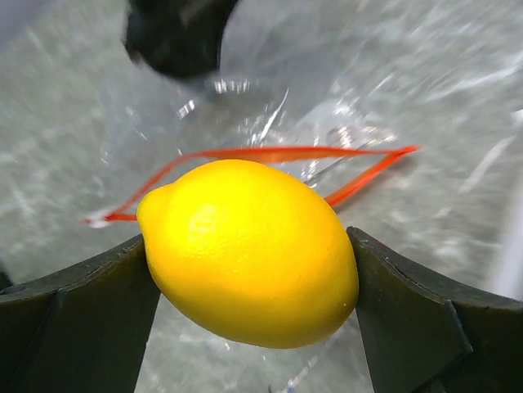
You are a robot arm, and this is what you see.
Is the breadth of the yellow fruit smaller than 11 cm? Write 1 for yes and 0 for no.
1
Please report the distance between the lens and the yellow fruit. Round it.
roughly 10 cm
